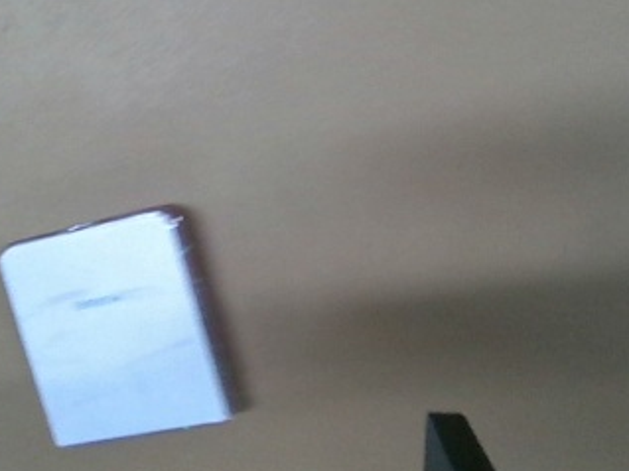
To grasp the phone, the gripper must open about 3.2 inches.
The phone lies at roughly 11.6 inches from the camera.
